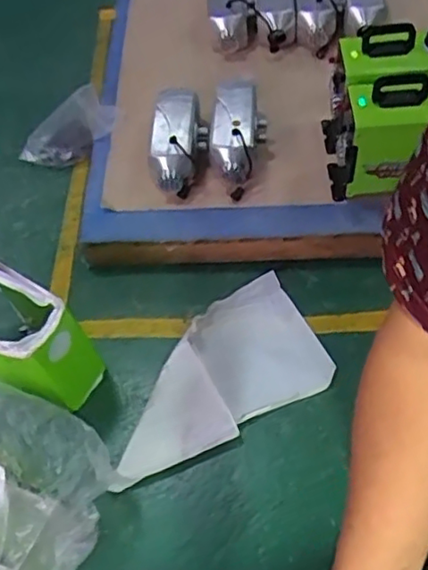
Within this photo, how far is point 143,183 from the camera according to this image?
1.950 metres

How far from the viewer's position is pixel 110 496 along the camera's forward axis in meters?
1.346

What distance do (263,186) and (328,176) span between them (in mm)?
195

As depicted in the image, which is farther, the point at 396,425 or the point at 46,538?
the point at 46,538

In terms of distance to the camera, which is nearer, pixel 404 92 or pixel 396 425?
pixel 396 425

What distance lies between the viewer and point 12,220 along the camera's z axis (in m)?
1.833

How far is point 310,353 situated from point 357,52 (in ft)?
2.467

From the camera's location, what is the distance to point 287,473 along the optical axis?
137.4 centimetres

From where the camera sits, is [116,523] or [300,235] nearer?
[116,523]

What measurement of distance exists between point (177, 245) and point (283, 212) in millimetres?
297

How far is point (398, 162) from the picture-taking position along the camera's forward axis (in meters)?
1.552

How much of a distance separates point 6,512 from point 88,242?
0.722 metres

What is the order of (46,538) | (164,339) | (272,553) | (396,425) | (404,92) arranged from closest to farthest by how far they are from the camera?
(396,425), (46,538), (272,553), (404,92), (164,339)

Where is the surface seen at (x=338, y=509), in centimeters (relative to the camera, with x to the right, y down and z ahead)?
(27.0, 48.8, 131.0)

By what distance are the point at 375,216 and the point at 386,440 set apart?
4.039 ft

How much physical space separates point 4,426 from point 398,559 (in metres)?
0.920

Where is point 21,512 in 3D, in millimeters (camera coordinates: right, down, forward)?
(-344, 408, 1104)

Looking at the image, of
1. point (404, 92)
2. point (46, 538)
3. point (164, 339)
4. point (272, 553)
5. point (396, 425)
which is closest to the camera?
point (396, 425)

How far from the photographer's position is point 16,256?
1.723m

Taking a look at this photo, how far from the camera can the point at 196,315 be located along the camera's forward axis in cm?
159.0

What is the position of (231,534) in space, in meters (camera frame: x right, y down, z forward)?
(0.039, 0.550, 1.335)

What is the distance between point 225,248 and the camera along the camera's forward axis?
1639 millimetres

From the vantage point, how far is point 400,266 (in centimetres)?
40.3
